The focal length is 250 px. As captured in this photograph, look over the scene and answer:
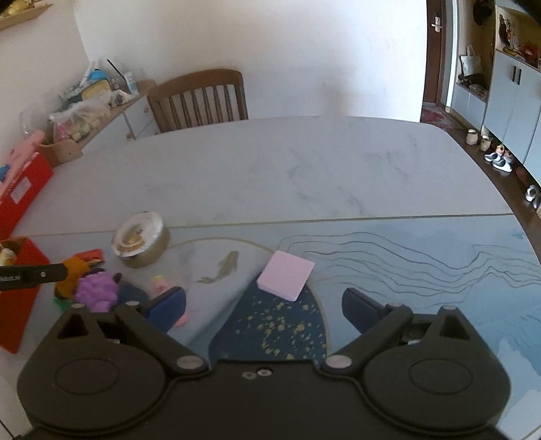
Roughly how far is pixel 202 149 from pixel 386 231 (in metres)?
0.351

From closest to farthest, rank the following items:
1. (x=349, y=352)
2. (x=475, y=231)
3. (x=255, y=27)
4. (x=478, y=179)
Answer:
(x=349, y=352)
(x=475, y=231)
(x=478, y=179)
(x=255, y=27)

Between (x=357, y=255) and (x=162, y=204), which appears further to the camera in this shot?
(x=162, y=204)

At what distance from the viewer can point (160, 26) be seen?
0.764 meters

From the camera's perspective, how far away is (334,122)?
0.446 metres

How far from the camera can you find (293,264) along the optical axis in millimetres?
239

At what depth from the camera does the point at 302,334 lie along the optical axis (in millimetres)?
202

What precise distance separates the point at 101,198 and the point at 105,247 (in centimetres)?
14.9

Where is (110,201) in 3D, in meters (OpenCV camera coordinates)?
(-0.278, -0.054, 0.388)

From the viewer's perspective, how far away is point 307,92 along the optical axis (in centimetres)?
101.4

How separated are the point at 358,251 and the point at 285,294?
92mm

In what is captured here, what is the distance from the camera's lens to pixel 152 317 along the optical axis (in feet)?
0.301

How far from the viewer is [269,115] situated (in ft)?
3.670

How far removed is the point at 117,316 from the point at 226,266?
188 millimetres

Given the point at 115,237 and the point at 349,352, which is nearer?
the point at 349,352

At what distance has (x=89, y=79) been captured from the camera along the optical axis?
781mm

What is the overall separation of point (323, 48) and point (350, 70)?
0.512 ft

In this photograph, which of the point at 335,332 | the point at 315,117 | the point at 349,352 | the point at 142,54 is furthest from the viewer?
the point at 142,54

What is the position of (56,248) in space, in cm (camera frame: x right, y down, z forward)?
(-37.2, 3.1, 33.2)

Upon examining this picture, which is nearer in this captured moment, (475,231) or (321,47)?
(475,231)

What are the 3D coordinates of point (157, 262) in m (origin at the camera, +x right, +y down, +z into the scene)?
(-0.130, 0.038, 0.279)

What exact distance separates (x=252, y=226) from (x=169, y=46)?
1.081m

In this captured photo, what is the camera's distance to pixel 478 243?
8.81 inches
